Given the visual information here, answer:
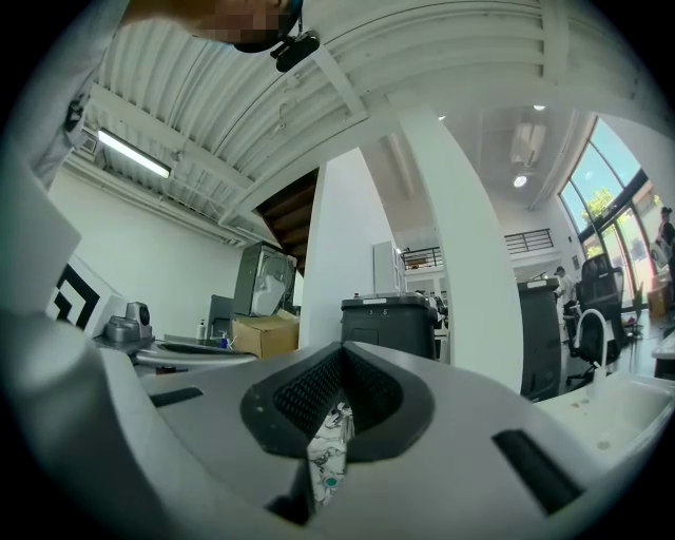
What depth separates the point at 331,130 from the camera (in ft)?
3.755

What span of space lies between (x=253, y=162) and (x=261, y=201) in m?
0.554

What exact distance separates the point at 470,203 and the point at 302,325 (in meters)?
1.088

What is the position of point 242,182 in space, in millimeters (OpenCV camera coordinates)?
(-1361, -1129, 1834)

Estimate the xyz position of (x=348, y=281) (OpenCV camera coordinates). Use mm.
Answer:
(66, 144, 1439)

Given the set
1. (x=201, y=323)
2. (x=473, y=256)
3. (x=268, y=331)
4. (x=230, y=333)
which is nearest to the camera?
(x=473, y=256)

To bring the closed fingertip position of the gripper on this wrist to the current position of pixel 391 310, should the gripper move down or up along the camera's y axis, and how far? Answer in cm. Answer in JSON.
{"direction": "down", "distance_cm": 19.0}

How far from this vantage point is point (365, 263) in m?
1.869

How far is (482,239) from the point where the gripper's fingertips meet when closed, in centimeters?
56.8

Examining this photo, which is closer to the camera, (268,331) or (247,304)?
(268,331)

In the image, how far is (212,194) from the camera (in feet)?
7.000

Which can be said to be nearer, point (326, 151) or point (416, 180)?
point (326, 151)

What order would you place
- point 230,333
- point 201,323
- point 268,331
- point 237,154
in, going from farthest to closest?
point 237,154 → point 201,323 → point 230,333 → point 268,331

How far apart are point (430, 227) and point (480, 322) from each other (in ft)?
20.699

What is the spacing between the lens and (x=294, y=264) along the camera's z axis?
2.126m

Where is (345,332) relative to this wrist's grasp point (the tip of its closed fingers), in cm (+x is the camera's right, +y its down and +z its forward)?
(3.2, 35.3, 80.6)

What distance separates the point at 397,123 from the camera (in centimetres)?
101.5

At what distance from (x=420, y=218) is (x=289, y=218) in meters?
5.019

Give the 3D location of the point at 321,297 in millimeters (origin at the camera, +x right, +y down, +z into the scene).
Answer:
(-140, 227, 1085)

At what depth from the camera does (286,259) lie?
2.018 m

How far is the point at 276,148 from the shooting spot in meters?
1.512

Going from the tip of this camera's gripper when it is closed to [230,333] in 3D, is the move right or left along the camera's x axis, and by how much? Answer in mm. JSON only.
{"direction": "left", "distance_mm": 900}

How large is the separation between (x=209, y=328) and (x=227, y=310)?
0.482 metres

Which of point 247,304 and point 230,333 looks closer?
point 230,333

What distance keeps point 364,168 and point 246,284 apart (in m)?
2.648

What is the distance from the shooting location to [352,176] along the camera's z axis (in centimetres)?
200.4

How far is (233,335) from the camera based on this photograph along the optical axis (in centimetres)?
104.1
